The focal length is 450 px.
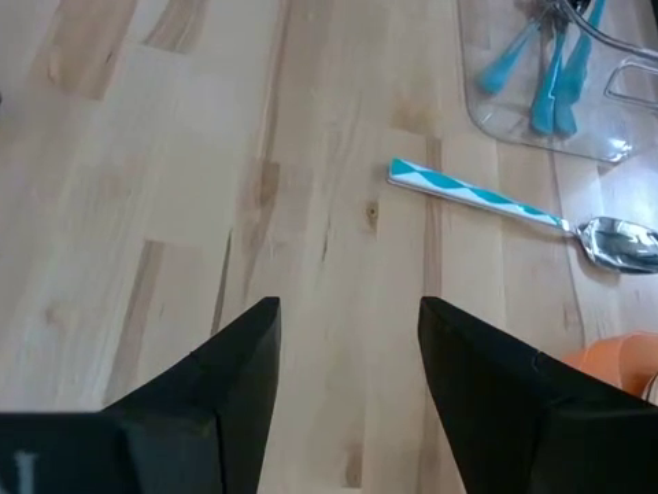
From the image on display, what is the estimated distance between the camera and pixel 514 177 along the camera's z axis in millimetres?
321

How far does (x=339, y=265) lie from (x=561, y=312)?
151 mm

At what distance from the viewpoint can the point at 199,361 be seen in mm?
70

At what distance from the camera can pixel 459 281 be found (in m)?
0.28

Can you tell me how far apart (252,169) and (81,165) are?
3.76 inches

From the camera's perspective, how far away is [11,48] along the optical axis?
0.26 m

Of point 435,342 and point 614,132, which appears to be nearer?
point 435,342

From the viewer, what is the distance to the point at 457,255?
11.28 inches

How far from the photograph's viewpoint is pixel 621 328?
0.986 ft

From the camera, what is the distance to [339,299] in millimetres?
256

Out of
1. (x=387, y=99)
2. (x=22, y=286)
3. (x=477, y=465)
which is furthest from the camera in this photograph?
(x=387, y=99)

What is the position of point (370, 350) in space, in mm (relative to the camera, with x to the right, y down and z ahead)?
(23, 58, 251)

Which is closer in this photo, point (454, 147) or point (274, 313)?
point (274, 313)

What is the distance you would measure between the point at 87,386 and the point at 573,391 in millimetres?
213

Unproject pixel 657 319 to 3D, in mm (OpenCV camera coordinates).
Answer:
(227, 50, 311)

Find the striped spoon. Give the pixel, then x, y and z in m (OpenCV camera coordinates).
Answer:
[527,213], at (0.131, -0.022, 0.297)

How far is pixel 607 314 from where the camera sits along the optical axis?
30.1 cm
